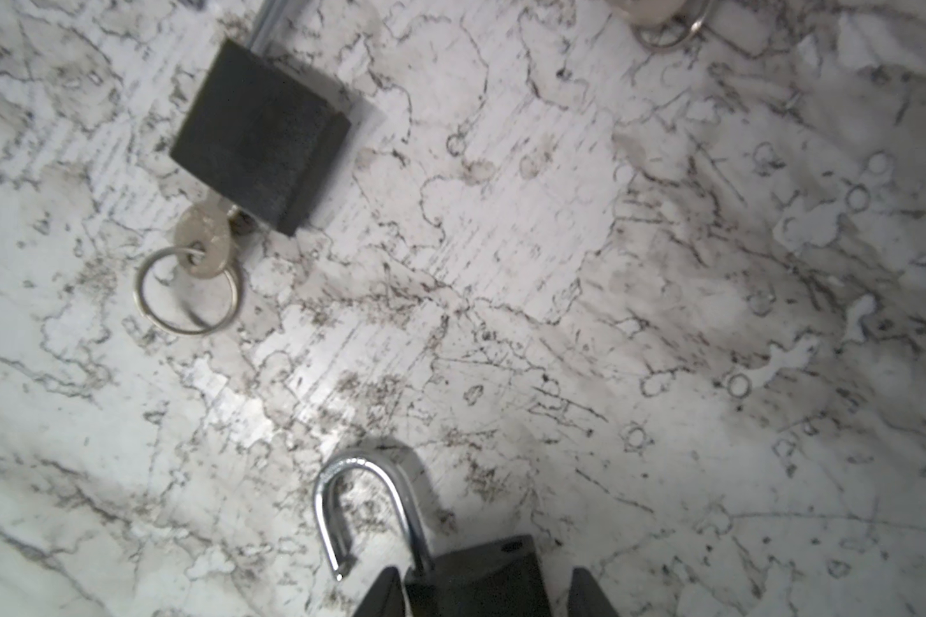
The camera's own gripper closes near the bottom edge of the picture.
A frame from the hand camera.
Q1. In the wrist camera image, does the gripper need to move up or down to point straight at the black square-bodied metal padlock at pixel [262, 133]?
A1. up

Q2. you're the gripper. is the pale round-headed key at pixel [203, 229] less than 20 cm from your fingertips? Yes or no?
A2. yes

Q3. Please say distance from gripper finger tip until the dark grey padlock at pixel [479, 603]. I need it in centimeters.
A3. 0.2 cm

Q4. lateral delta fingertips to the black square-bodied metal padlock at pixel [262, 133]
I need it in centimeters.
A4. 4.7 cm left

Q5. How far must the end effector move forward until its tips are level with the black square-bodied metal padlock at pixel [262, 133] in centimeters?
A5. 4.0 cm

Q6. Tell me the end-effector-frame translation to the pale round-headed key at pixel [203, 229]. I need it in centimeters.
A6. 6.4 cm left; 6.7 cm up; 3.9 cm forward

